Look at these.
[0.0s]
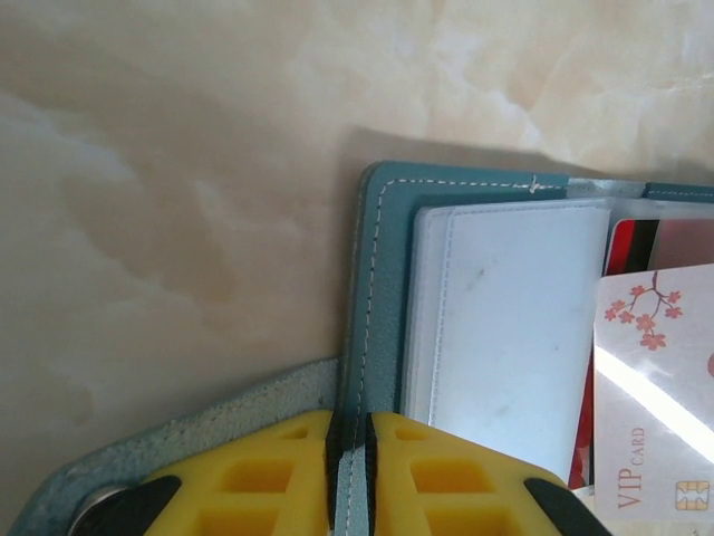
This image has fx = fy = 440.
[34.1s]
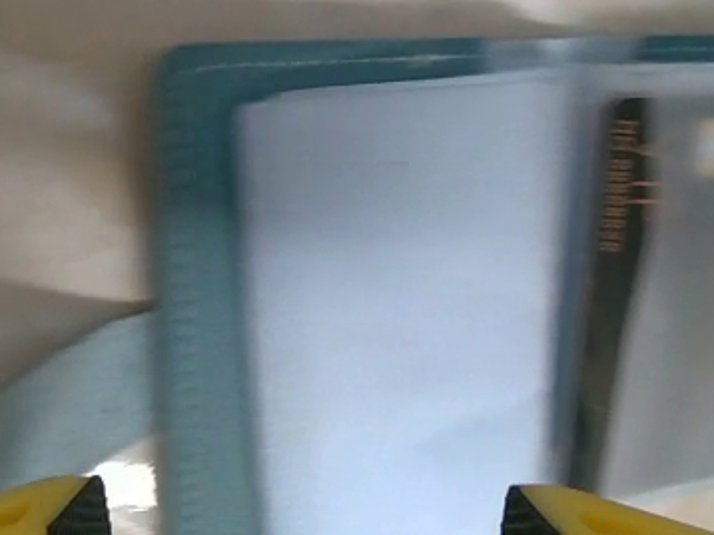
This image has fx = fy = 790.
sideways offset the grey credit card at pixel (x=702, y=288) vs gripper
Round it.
8 centimetres right.
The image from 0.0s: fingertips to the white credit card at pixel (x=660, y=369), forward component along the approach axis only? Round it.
3 centimetres.
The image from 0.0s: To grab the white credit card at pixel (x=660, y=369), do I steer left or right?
Right.
